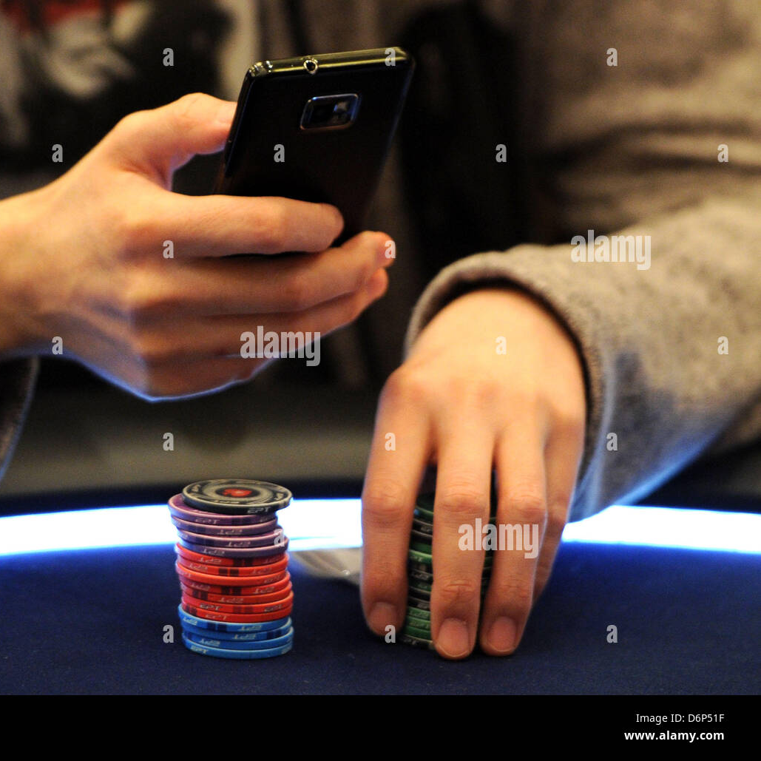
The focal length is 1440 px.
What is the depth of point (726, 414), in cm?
69.1
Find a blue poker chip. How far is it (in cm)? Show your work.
Position in the image: (239, 644)
Edges: (183, 637), (291, 642)
Size in the image = √((291 - 183)² + (642 - 637)²) = 108 px
Real size ≈ 3.7 cm
Distance from the camera = focal length · real size / size in the image = 1440 · 3.7 / 108 = 49.3 cm
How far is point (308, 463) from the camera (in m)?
0.68
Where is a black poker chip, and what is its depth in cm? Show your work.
Position in the image: (236, 496)
Edges: (181, 493), (290, 498)
Size in the image = √((290 - 181)² + (498 - 493)²) = 109 px
Real size ≈ 4.0 cm
Distance from the camera = focal length · real size / size in the image = 1440 · 4.0 / 109 = 52.8 cm
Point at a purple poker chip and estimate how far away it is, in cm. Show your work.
Position in the image: (237, 549)
Edges: (180, 543), (286, 549)
Size in the image = √((286 - 180)² + (549 - 543)²) = 106 px
Real size ≈ 3.8 cm
Distance from the camera = focal length · real size / size in the image = 1440 · 3.8 / 106 = 51.6 cm
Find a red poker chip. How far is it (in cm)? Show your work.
Position in the image: (234, 568)
Edges: (177, 561), (283, 569)
Size in the image = √((283 - 177)² + (569 - 561)²) = 106 px
Real size ≈ 3.8 cm
Distance from the camera = focal length · real size / size in the image = 1440 · 3.8 / 106 = 51.6 cm
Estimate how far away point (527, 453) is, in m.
0.52
